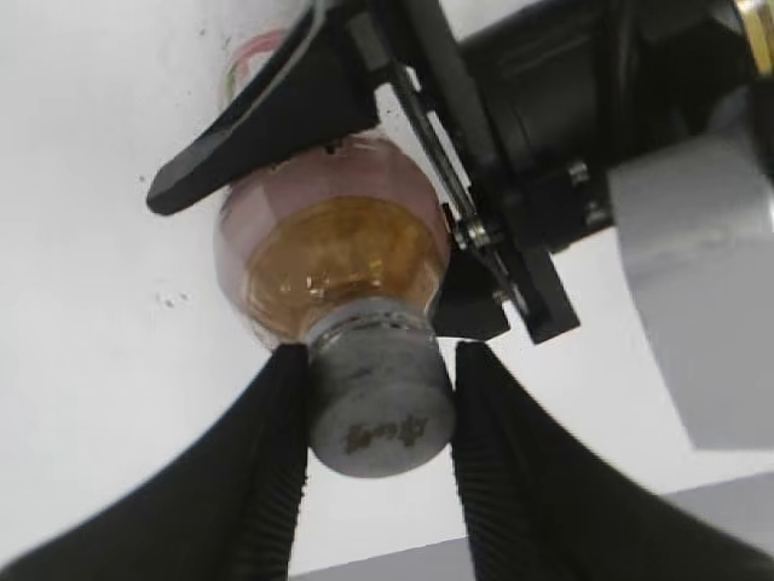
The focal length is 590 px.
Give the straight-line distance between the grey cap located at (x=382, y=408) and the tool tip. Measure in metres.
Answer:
0.014 m
